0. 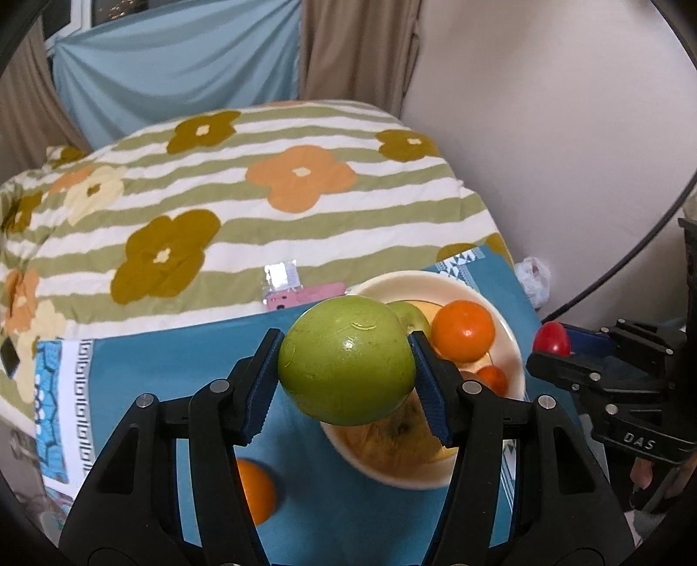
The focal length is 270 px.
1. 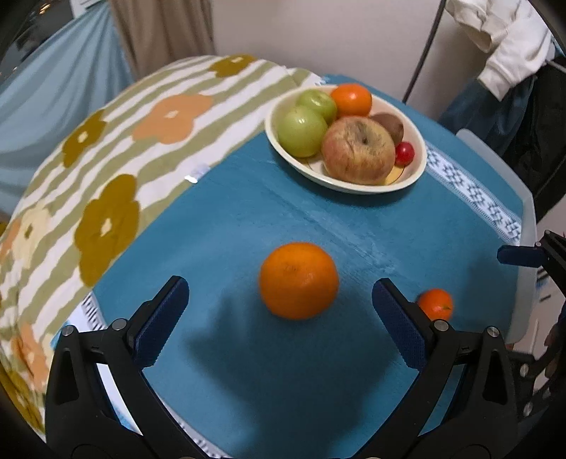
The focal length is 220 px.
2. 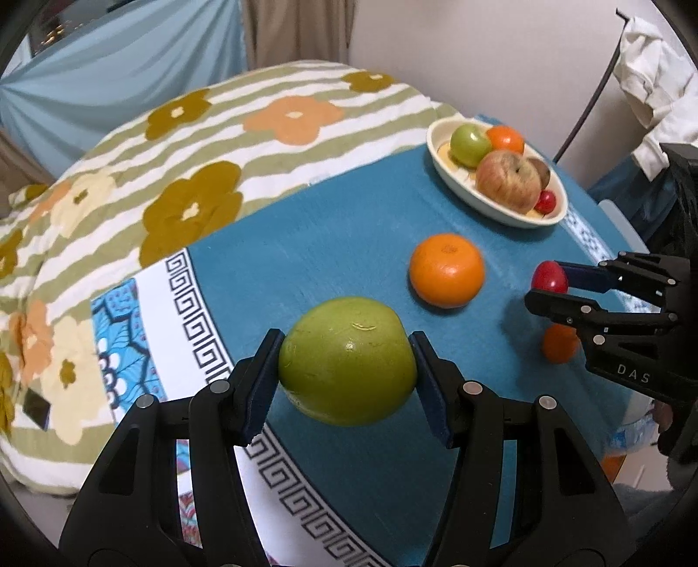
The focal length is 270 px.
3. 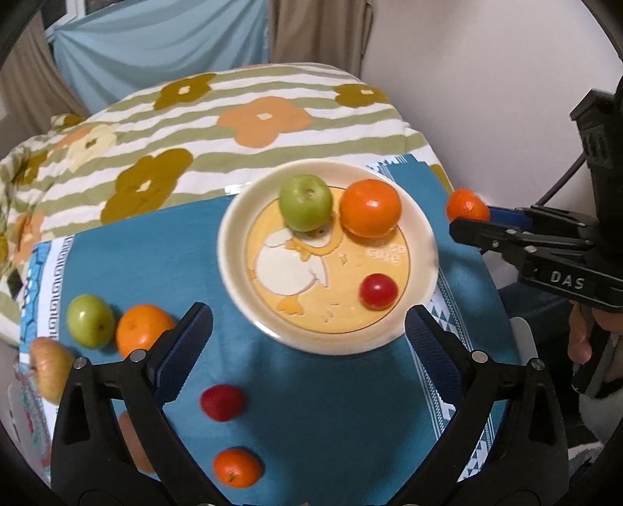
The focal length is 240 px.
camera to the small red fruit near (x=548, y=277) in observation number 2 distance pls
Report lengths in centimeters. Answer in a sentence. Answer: The depth of the small red fruit near (x=548, y=277) in observation number 2 is 14.4cm.
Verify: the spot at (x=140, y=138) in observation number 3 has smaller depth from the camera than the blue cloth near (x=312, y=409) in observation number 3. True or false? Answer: false
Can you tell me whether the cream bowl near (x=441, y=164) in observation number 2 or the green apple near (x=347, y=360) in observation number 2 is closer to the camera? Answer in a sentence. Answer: Between the cream bowl near (x=441, y=164) in observation number 2 and the green apple near (x=347, y=360) in observation number 2, the one closer to the camera is the green apple.
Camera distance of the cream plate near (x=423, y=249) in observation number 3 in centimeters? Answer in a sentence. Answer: Relative to the camera, the cream plate near (x=423, y=249) in observation number 3 sits at a depth of 21.4cm.
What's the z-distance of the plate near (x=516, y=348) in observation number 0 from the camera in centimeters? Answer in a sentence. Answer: From the lens, the plate near (x=516, y=348) in observation number 0 is about 21.6cm away.
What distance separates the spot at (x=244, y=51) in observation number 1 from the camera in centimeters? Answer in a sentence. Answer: The spot at (x=244, y=51) in observation number 1 is at a depth of 94.4cm.
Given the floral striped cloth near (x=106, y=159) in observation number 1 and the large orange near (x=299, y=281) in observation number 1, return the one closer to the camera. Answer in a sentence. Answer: Of the large orange near (x=299, y=281) in observation number 1 and the floral striped cloth near (x=106, y=159) in observation number 1, the one nearer the lens is the large orange.
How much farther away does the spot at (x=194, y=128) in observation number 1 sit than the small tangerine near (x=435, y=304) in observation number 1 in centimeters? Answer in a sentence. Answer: With the small tangerine near (x=435, y=304) in observation number 1 set to zero depth, the spot at (x=194, y=128) in observation number 1 sits at 42.9cm.
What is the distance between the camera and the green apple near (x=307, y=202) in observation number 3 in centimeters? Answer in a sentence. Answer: The range from the camera to the green apple near (x=307, y=202) in observation number 3 is 20.3cm.
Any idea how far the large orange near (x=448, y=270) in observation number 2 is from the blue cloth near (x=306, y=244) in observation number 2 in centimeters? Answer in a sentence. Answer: In the real scene, the large orange near (x=448, y=270) in observation number 2 and the blue cloth near (x=306, y=244) in observation number 2 are separated by 12.0cm, point to point.
